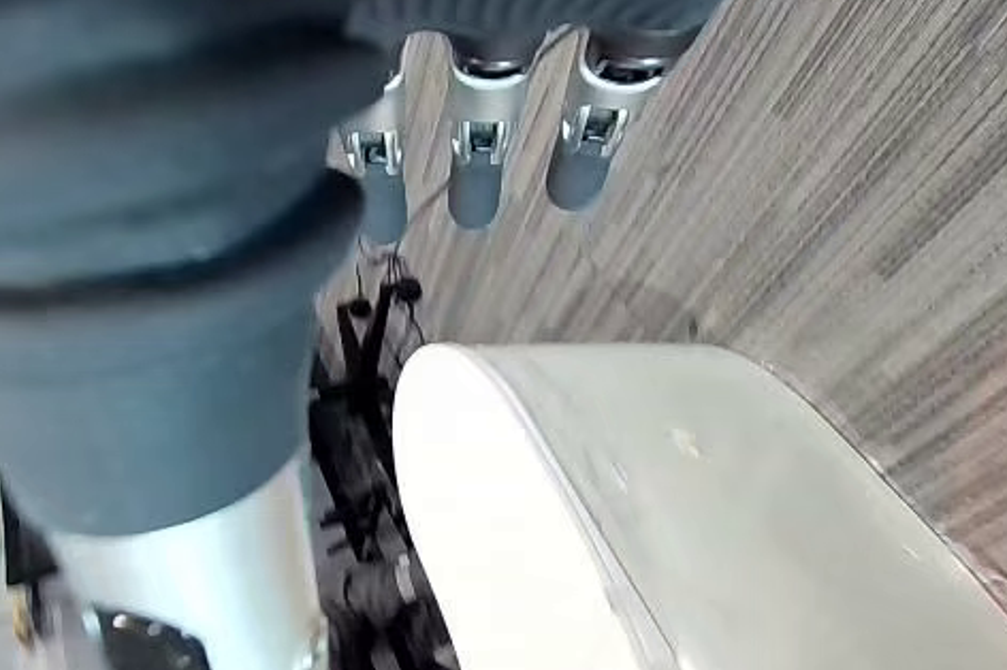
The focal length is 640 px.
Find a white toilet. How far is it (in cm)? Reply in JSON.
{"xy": [670, 557], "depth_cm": 49.0}
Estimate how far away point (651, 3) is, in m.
0.079
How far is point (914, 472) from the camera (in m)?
0.647
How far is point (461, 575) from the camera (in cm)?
68.9
